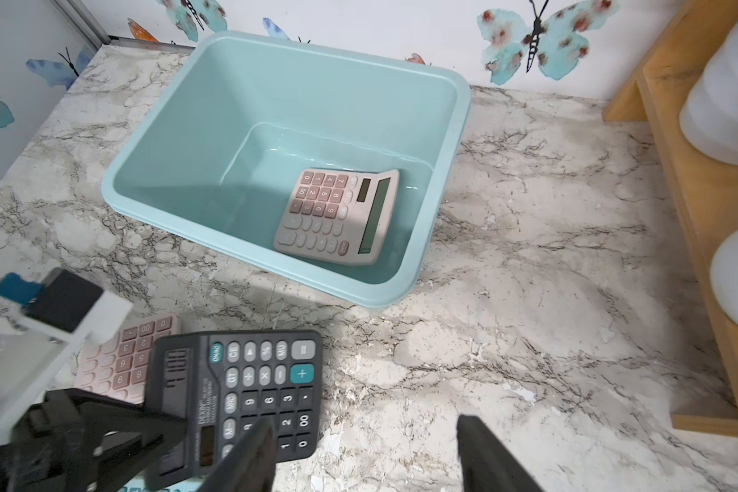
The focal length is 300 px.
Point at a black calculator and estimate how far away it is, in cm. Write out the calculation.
Pixel: (224, 378)
Endpoints: (158, 411), (320, 407)
Size in pixels = √((320 − 158)² + (411 − 407)²) = 162 px
Real size ≈ 13.1 cm
Depth = focal length × real size ÷ size in pixels = 300 × 13.1 ÷ 162 = 24.3 cm
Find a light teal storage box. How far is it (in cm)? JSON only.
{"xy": [268, 108], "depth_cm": 38.0}
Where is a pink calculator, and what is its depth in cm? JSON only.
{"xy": [113, 363], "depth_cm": 33.8}
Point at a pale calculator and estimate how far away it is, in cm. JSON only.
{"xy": [334, 226], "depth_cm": 36.1}
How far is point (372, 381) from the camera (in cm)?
31.9
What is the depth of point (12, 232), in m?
0.44
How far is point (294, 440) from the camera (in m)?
0.27
